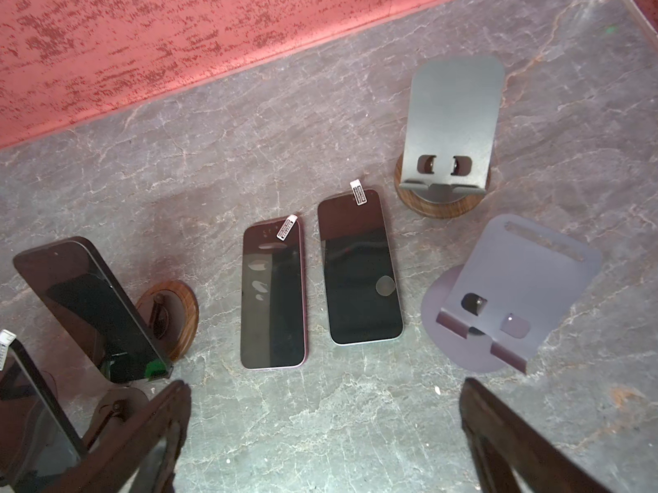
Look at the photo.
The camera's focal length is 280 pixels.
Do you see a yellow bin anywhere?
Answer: nope
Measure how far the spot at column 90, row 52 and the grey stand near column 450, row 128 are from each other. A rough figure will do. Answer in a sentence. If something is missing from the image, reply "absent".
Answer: The Euclidean distance from the spot at column 90, row 52 to the grey stand near column 450, row 128 measures 53cm.
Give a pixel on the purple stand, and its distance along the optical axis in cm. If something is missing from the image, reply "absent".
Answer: column 528, row 282, 18cm
